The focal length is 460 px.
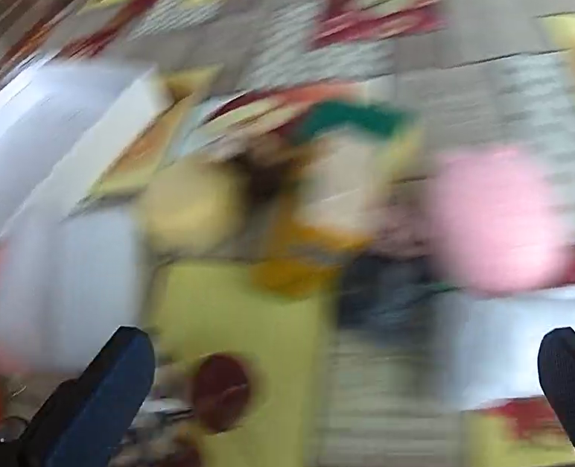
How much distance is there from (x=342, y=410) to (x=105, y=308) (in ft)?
0.418

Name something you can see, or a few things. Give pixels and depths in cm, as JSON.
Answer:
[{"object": "tissue pack", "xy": [329, 230], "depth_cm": 16.6}, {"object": "white folded cloth", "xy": [497, 342], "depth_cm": 15.1}, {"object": "pink puff", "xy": [493, 223], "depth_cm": 17.3}, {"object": "white box", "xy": [16, 170], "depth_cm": 39.5}]

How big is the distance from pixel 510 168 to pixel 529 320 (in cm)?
7.2

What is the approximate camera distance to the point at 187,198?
9.98 inches

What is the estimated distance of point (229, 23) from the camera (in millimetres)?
459

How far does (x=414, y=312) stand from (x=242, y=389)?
0.284 feet

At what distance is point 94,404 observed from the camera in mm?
85

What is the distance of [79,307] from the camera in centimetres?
22.7

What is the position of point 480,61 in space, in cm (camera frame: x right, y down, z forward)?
(13.6, -12.2, 29.0)

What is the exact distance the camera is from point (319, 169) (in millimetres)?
178

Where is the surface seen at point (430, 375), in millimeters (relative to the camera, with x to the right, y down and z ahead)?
(60, 62, 184)

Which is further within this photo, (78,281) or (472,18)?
(472,18)

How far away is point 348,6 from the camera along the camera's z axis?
40.4cm

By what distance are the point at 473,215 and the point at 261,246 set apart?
12.0cm

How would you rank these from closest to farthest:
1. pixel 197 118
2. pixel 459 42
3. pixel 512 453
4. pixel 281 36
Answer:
1. pixel 512 453
2. pixel 459 42
3. pixel 197 118
4. pixel 281 36

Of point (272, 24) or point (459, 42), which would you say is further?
point (272, 24)

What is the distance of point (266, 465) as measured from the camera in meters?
0.180

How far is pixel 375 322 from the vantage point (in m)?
0.198
